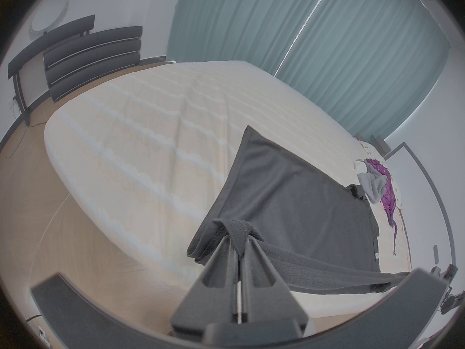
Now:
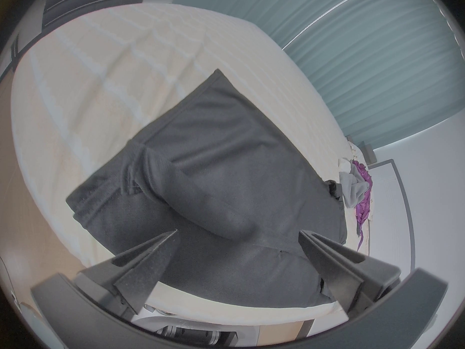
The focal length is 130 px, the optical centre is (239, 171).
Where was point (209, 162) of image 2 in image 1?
[268, 196]
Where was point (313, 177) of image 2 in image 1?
[336, 186]
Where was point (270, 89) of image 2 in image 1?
[284, 125]
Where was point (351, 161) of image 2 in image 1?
[365, 160]
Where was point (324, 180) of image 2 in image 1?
[345, 186]
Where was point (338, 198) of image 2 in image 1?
[362, 197]
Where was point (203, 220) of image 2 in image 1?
[275, 233]
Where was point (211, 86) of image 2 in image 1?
[249, 141]
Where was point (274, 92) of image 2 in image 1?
[287, 127]
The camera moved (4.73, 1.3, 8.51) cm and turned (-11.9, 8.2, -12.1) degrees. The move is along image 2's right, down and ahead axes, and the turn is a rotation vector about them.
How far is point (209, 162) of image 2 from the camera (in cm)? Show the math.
Match in image 1: (268, 196)
Lens distortion: small
Corrected for the turn = (268, 196) rotated by (11.9, -8.2, 12.1) degrees = (246, 172)
Disparity in x = 246 − 209 = 37 px
Pixels from centre = 246 − 239 = 7 px
Depth = (focal length × move right − pixels from centre × move ahead) ÷ disparity = (130 × 4.73 − 7 × 8.51) ÷ 37 = (614.9 − 59.57) ÷ 37 = 555.33 ÷ 37 = 15.0 cm
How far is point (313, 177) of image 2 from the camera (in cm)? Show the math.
Match in image 1: (336, 186)
Lens distortion: too large to triangulate
Depth ≈ 29.7 cm
